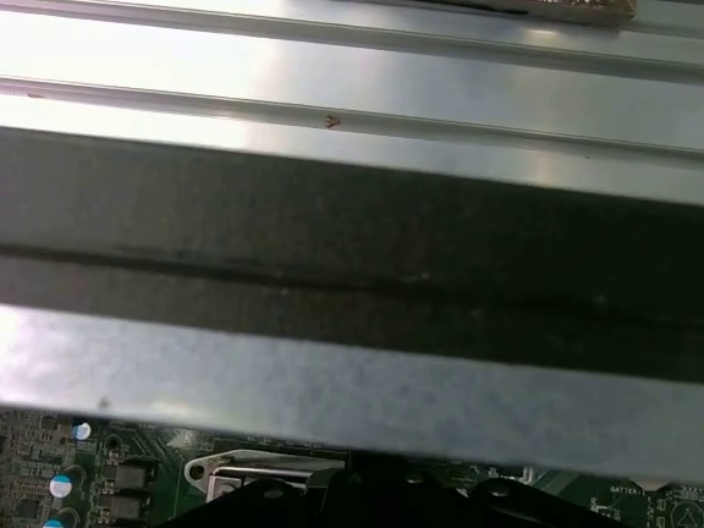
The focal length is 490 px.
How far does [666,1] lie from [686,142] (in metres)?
0.067

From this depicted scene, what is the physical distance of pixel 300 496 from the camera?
146mm

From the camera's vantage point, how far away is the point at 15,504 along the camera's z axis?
6.74 inches

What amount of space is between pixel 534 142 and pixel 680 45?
8.1 cm

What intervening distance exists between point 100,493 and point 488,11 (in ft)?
0.829

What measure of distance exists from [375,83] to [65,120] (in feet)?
0.451

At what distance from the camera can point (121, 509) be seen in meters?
0.168

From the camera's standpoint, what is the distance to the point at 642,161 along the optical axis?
8.44 inches

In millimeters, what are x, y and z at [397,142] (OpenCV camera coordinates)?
(20, -54, 213)

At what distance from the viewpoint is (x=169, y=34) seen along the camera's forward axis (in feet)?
0.702

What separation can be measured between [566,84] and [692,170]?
0.067m

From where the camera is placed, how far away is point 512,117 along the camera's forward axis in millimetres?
213

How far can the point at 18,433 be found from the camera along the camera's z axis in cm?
17.3

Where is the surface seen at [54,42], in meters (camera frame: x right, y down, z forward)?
(-0.133, -0.099, 0.212)

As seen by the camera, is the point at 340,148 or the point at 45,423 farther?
the point at 340,148

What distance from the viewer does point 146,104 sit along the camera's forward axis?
0.211m

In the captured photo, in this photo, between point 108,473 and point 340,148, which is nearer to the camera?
point 108,473

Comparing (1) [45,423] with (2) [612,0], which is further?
(2) [612,0]

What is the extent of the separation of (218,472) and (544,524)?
0.353ft

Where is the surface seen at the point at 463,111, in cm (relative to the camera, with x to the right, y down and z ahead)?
(4.9, -6.7, 21.3)

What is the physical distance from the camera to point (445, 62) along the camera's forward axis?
0.216 meters
